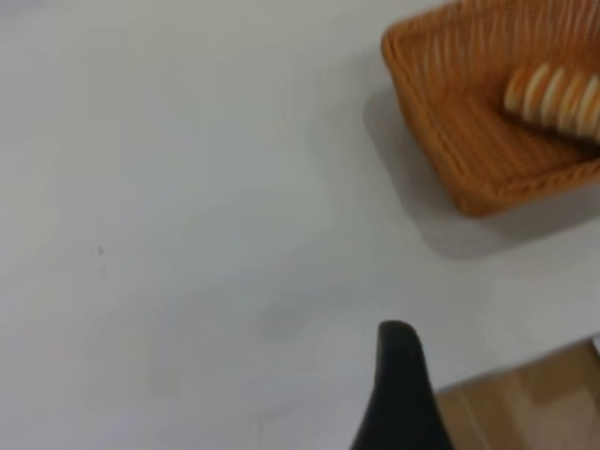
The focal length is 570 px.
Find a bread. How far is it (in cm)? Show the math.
Position in the image: (550, 96)
Opposite edges: (549, 127), (565, 67)
Span in the image = √((565 − 549)² + (127 − 67)²) = 62 px
Physical span ≈ 5.4 cm
Depth = focal length × physical span ÷ span in the image = 570 × 5.4 ÷ 62 = 49.6 cm
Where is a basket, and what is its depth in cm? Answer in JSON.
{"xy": [453, 56], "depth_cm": 54.9}
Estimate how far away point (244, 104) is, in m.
0.592
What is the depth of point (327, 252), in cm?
50.7
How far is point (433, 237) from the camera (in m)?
0.513
